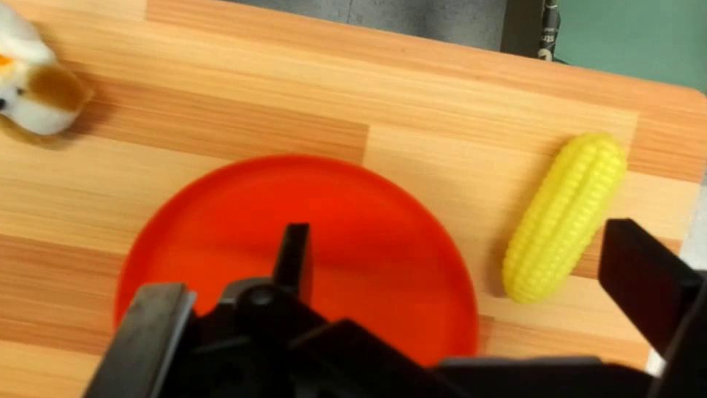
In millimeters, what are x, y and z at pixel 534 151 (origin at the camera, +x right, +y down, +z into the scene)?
(97, -26, 284)

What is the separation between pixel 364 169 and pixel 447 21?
60.2cm

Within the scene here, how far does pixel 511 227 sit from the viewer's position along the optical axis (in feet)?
0.957

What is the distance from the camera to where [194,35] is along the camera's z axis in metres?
0.269

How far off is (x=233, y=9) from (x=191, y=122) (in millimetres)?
61

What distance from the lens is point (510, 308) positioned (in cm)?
29.8

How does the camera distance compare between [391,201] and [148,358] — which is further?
[391,201]

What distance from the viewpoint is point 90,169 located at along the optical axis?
28.2 centimetres

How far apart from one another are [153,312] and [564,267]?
0.224 m

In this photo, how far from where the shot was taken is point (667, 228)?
0.290 m

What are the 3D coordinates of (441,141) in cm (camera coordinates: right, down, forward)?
(4.7, -3.1, 28.3)

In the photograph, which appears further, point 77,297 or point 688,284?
point 77,297

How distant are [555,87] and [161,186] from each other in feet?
0.700

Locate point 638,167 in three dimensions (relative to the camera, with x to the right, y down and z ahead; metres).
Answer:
(0.154, -0.017, 0.285)

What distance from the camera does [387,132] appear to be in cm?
28.2

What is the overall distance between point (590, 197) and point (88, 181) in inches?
10.13

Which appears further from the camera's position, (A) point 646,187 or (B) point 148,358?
(A) point 646,187

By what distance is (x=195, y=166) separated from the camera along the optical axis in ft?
0.929

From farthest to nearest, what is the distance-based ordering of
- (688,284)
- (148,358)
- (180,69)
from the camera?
(180,69)
(688,284)
(148,358)

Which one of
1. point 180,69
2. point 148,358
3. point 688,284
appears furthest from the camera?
point 180,69

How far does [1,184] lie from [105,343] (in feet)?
0.330

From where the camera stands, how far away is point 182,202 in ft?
0.917

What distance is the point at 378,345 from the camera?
92mm
